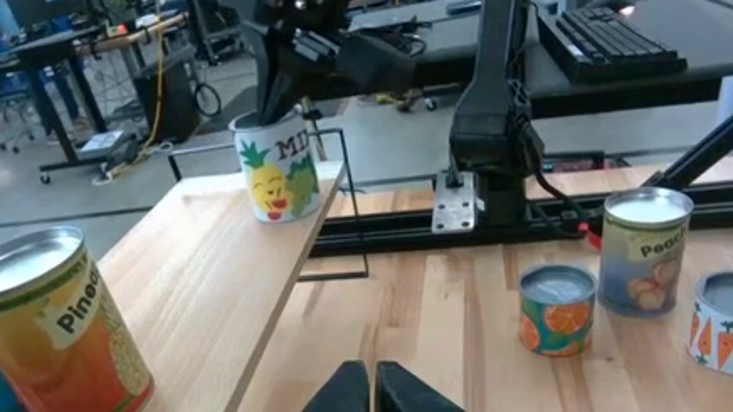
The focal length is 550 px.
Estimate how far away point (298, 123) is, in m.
0.448
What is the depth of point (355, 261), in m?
0.687
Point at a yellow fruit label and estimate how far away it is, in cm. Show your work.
Location: (649, 244)
Opposite edges: (628, 247), (683, 242)
Apparent span = √((683 - 628)² + (247 - 242)²) = 55 px
Physical span ≈ 4.5 cm
Distance = focal length · physical span / apparent span = 550 · 4.5 / 55 = 45.0 cm
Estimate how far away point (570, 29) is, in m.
1.056
